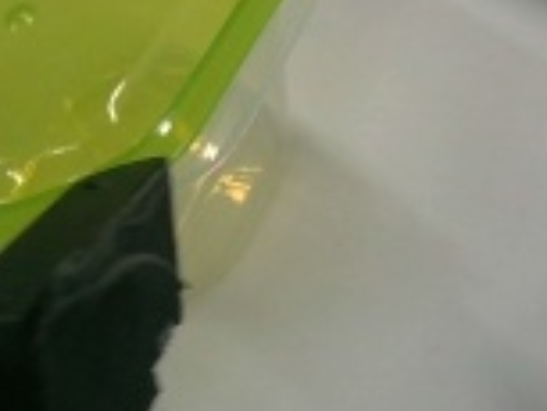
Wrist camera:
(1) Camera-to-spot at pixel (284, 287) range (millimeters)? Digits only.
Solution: 177
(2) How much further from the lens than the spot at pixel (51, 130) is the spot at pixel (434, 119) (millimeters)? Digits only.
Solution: 46
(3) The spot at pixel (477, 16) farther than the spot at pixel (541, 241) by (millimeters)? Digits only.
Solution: 37
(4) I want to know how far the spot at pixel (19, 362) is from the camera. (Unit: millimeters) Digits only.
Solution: 67
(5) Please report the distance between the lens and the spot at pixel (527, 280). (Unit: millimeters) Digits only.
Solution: 161
